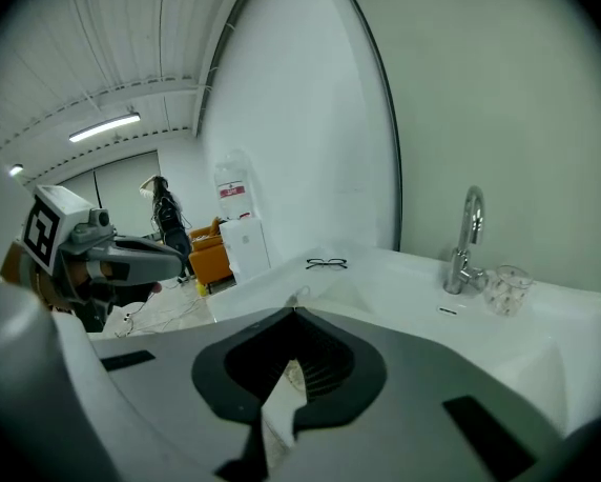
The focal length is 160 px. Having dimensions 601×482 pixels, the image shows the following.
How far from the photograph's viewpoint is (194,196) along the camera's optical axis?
3.297 meters

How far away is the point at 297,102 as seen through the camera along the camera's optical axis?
1.770ft

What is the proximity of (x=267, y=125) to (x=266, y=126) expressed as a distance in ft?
0.052

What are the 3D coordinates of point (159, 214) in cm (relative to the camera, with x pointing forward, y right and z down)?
(152.3, -170.9, -29.9)

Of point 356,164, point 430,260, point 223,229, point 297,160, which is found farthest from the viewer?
point 223,229

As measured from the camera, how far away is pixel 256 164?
1.009 metres

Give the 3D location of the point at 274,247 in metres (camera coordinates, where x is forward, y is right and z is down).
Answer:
(1.179, -0.192, 0.052)

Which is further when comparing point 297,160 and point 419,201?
point 297,160

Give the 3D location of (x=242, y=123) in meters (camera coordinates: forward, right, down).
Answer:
(1.013, -0.457, -0.911)

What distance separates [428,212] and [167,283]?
3109 millimetres

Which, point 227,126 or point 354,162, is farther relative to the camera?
point 227,126

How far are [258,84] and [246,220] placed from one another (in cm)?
96.1

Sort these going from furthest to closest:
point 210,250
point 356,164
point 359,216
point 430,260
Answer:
point 210,250, point 359,216, point 356,164, point 430,260

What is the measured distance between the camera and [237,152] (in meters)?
1.132

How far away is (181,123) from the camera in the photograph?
2455 millimetres

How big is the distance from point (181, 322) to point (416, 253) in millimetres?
1990

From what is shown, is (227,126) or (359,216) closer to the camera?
(359,216)

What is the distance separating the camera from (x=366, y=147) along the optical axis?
412 millimetres

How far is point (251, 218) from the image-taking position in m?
1.270

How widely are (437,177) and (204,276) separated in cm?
210.5

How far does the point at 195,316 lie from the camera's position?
4.558ft

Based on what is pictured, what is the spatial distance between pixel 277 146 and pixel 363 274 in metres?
0.734

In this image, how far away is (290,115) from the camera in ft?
1.977
